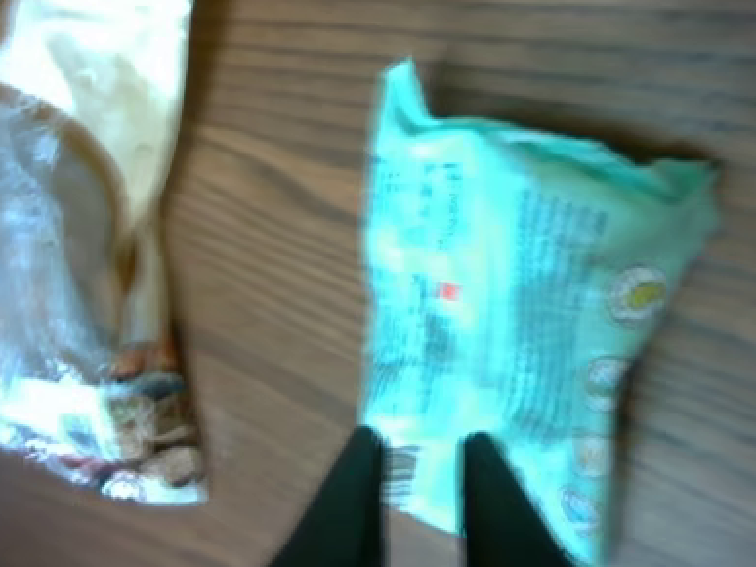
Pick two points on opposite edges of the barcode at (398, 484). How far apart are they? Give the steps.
Physical size ~ 1.4 cm
Endpoints: (395, 507), (405, 447)
Size in the image = sqrt((405 - 395)**2 + (507 - 447)**2) = 61 px
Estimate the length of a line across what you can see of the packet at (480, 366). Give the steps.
Physical size ~ 9.1 cm
Endpoints: (431, 522), (555, 135)
Size in the image = sqrt((555 - 431)**2 + (522 - 135)**2) = 406 px
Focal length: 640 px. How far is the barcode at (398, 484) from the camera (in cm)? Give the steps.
Distance = focal length * physical size / size in the image = 640 * 1.4 / 61 = 14.7 cm
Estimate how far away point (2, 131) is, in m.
0.17
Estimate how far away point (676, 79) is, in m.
0.14
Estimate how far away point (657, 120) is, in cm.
13.9
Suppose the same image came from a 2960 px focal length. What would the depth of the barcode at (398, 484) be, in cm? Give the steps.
Distance = focal length * physical size / size in the image = 2960 * 1.4 / 61 = 67.9 cm
